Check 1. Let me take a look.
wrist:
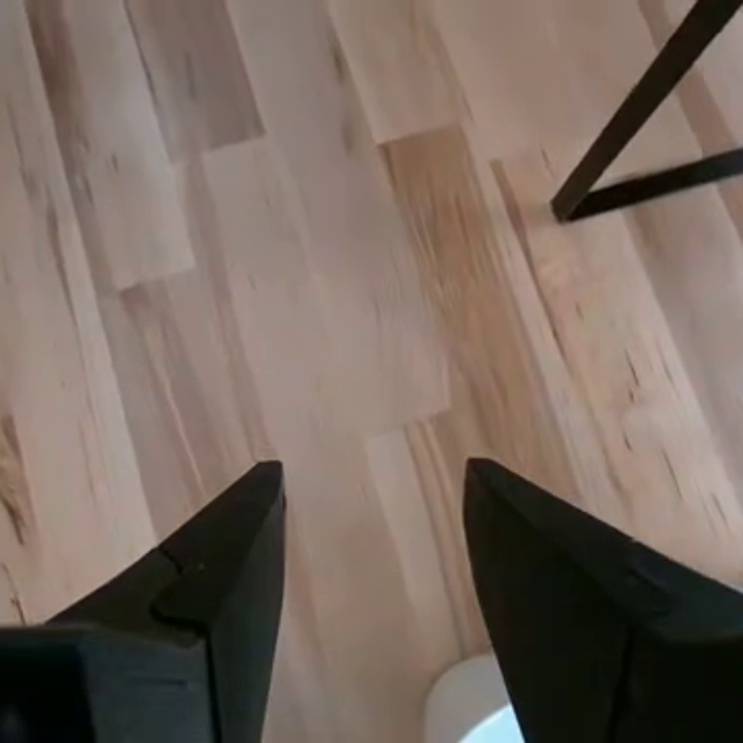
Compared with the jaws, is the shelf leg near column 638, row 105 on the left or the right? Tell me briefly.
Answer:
Right!
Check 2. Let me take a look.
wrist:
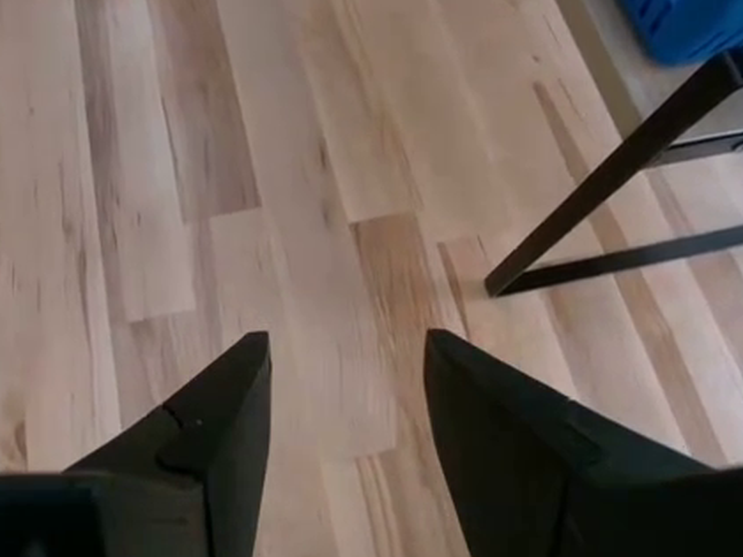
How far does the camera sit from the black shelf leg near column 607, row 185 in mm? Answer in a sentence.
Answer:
Its depth is about 190 mm.
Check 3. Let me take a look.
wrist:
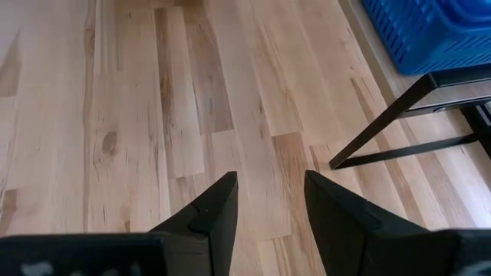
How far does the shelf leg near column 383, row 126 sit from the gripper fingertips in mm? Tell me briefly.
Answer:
Estimated at 130 mm.
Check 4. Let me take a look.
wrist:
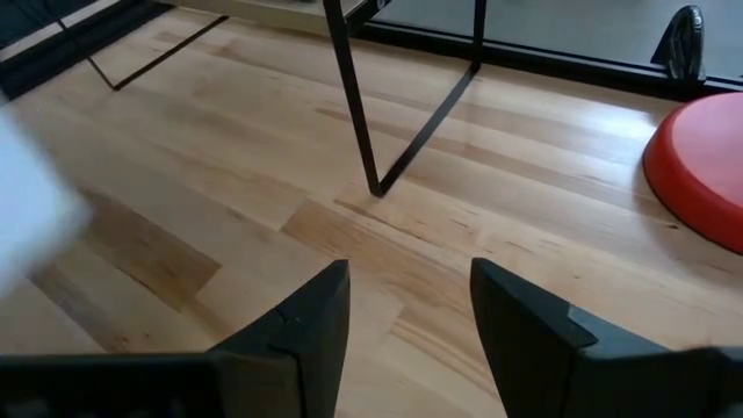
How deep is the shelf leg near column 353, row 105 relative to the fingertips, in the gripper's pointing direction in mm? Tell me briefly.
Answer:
Close to 148 mm.
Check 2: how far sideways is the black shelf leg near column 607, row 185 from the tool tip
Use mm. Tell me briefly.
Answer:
91 mm to the right, approximately.
